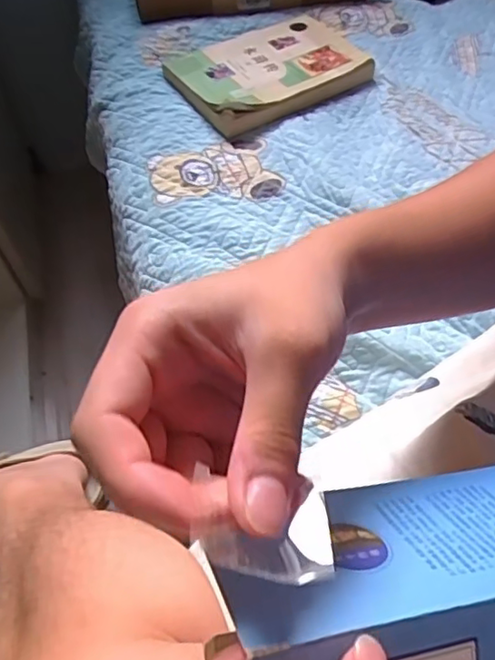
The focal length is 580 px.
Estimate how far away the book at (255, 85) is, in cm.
79.3
